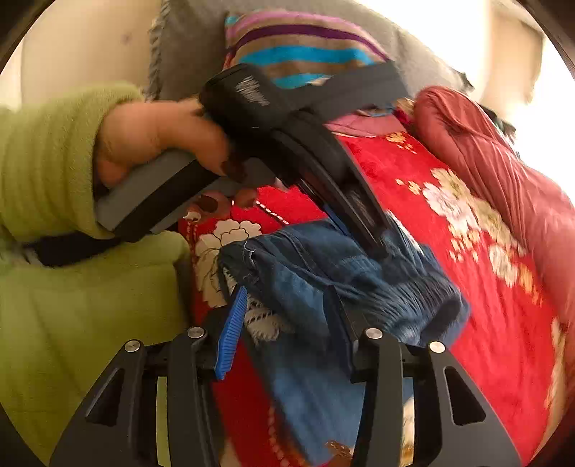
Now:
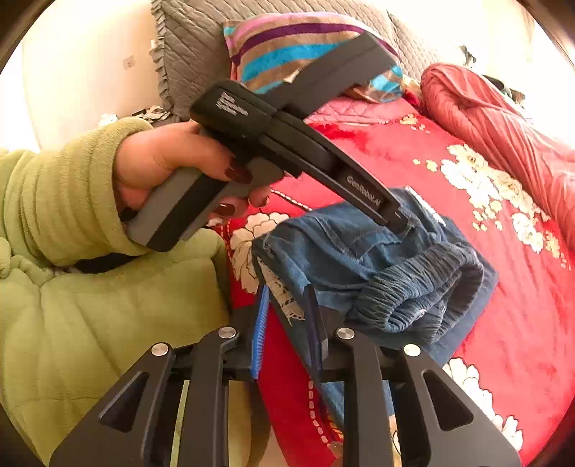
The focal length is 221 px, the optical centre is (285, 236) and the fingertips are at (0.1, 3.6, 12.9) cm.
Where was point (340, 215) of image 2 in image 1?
[320, 234]
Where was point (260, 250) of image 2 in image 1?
[230, 259]
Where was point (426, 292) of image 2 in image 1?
[415, 317]
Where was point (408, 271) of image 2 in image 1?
[400, 295]
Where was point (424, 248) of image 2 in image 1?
[409, 276]
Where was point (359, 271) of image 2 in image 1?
[346, 290]
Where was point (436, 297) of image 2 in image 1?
[421, 323]
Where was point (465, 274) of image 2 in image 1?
[447, 307]
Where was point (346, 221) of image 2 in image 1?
[327, 241]
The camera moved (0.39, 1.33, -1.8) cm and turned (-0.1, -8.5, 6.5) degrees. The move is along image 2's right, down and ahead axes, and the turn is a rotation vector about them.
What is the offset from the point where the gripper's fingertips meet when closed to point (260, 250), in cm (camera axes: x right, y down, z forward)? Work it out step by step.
Same point in image 1: (230, 259)
Lens distortion: too large to triangulate
Depth ≈ 17.7 cm
Right of the camera = (x − centre x) × depth ÷ focal length = (260 − 285) × 17.7 ÷ 221 = -2.0 cm
Down from the camera = (y − centre y) × depth ÷ focal length = (250 − 236) × 17.7 ÷ 221 = 1.1 cm
From the fingertips = (right, down, depth) − fingertips = (-2.0, 1.1, 17.7) − (0.1, 3.6, 12.9) = (-2.1, -2.5, 4.8) cm
Between the fingers? no
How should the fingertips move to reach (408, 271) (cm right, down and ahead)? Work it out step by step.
Same point in image 1: (400, 295)
Lens distortion: too large to triangulate
Depth ≈ 13.6 cm
Right of the camera ≈ 8.6 cm
Down from the camera ≈ 2.5 cm
From the fingertips = (right, down, depth) − fingertips = (8.6, 2.5, 13.6) − (0.1, 3.6, 12.9) = (8.5, -1.1, 0.7) cm
Between the fingers? no
